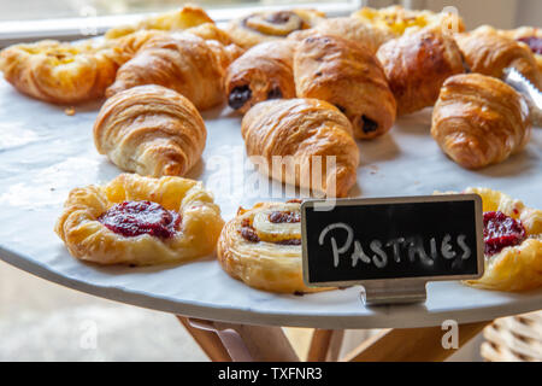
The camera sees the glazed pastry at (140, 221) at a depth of 23.4 inches.
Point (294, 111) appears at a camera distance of 27.5 inches.
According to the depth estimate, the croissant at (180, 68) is 31.7 inches from the camera.
